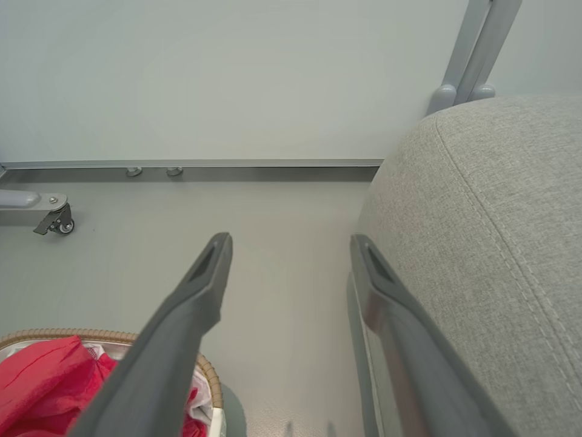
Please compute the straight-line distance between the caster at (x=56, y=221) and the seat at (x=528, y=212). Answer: 28.2 in
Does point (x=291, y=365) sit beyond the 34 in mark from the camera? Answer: No
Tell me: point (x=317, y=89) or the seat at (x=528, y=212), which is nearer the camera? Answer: The seat at (x=528, y=212)
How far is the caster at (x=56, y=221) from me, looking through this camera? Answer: 22.2 in
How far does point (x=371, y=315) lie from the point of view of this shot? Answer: 3.4 in
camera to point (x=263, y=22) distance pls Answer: 17.6 in
